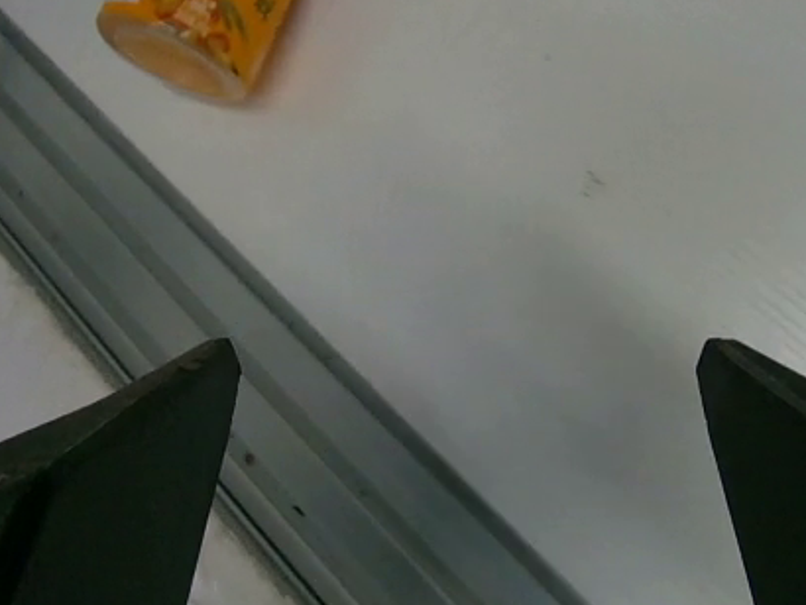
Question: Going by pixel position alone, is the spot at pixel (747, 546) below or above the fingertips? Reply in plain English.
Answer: The spot at pixel (747, 546) appears below the fingertips in the picture.

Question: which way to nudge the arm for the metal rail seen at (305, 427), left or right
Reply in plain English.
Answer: From the hand's current position, the metal rail seen at (305, 427) is to the left.

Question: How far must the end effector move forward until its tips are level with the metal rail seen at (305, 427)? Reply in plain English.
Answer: Projected onto the approach axis, the distance from the fingertips to the metal rail seen at (305, 427) comes to 6.9 centimeters.

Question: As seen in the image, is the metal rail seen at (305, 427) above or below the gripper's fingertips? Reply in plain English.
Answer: The metal rail seen at (305, 427) appears below the gripper's fingertips in the image.

